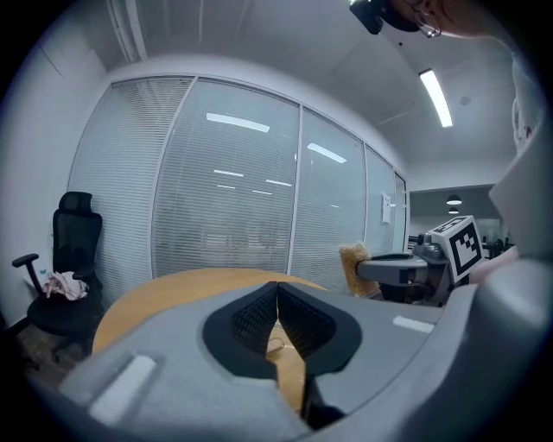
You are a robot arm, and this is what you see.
From the viewpoint of this shot, is pixel (359, 225) under 2.9 metres away? Answer yes or no.

Yes

From this vantage point, how far off is pixel (391, 218)? Measure in m.

1.92

Pixel (176, 146) and pixel (363, 176): which of them is farther from the lens?

pixel (363, 176)

I need to know which is nearer the camera, pixel (271, 274) or pixel (306, 116).

pixel (271, 274)

Estimate the true distance between pixel (287, 132) and pixel (306, 116). Measure in m.

0.37

How far into the scene is pixel (287, 132), counting from the camera? Measure in m.

1.12

Using depth, how far is pixel (391, 218) from pixel (176, 146)? Measure in m.

3.14

